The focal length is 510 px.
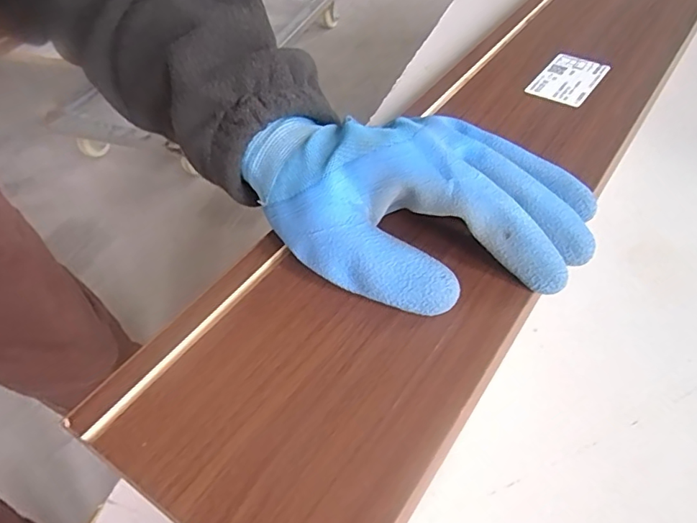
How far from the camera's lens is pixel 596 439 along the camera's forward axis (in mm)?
199

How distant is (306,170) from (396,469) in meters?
0.134

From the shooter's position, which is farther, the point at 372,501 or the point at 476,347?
the point at 476,347

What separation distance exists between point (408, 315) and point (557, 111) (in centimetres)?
18.9

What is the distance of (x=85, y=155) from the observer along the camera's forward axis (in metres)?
1.751

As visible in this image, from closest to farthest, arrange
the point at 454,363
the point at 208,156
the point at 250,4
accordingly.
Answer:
1. the point at 454,363
2. the point at 208,156
3. the point at 250,4

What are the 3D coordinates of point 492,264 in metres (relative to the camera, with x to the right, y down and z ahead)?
(0.071, 0.002, 0.245)

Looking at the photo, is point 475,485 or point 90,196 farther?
point 90,196

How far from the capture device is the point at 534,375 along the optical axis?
22.3 cm

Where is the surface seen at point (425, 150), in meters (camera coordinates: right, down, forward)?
(0.035, -0.049, 0.224)

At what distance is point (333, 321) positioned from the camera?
24.1 centimetres

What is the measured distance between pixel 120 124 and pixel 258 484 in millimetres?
1617

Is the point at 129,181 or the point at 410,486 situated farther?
the point at 129,181

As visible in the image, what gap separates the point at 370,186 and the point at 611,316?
5.21 inches

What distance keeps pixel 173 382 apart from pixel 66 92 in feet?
5.741

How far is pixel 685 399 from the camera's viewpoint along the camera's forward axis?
20.2 cm

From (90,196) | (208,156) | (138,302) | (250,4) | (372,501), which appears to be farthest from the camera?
(90,196)

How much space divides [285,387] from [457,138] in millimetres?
137

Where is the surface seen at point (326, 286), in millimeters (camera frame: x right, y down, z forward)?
(-9, 12, 252)

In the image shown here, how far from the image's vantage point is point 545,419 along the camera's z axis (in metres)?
0.209

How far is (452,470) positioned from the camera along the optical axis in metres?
0.202

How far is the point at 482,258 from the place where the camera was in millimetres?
249

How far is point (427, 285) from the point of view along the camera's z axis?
0.220 metres
